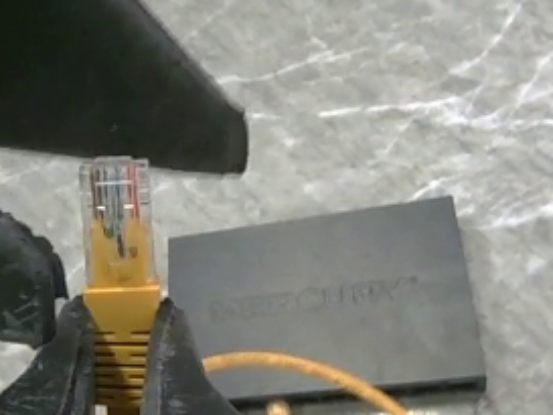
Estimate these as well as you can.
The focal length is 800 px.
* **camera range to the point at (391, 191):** 19 in
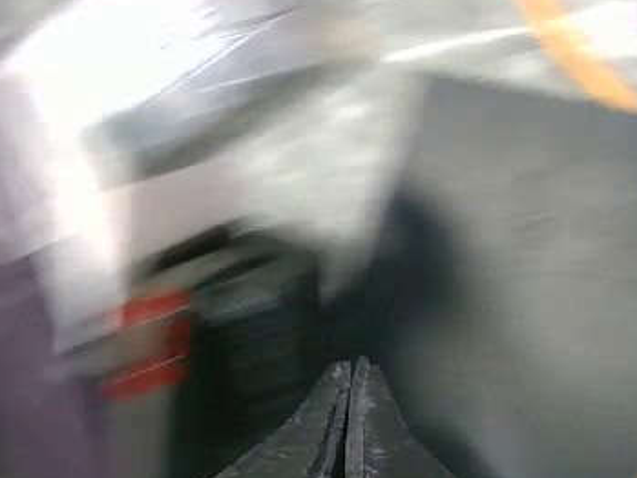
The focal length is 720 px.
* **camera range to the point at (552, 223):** 8 in
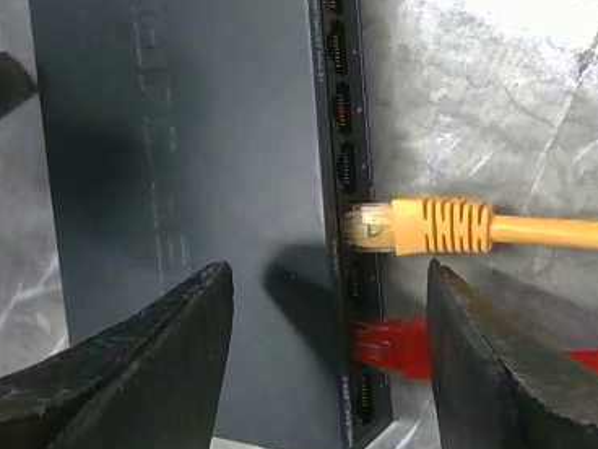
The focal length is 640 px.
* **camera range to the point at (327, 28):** 6 in
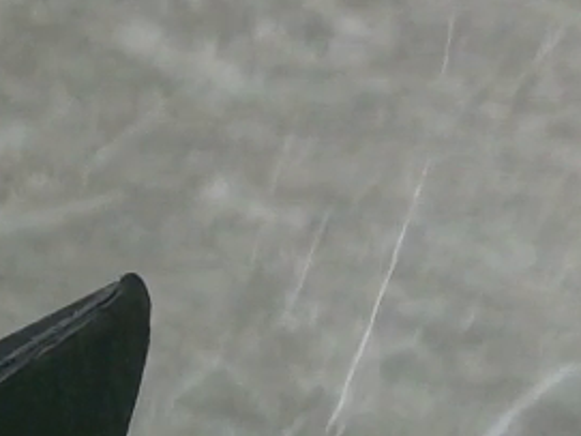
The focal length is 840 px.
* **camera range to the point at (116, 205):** 10 in
